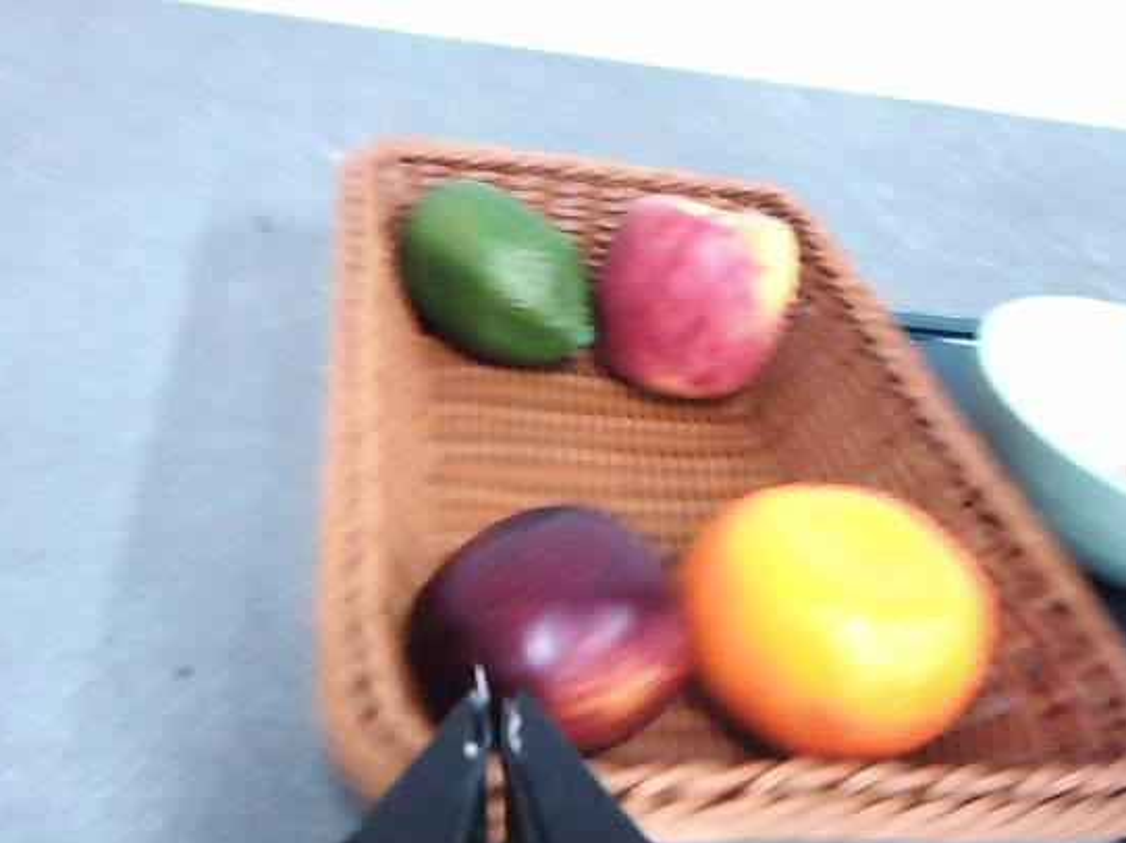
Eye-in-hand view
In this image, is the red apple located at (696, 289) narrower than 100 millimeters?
yes
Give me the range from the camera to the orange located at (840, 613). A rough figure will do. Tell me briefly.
Depth: 222 millimeters.
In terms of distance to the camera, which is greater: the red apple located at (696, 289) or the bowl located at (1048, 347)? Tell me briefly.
That would be the bowl.
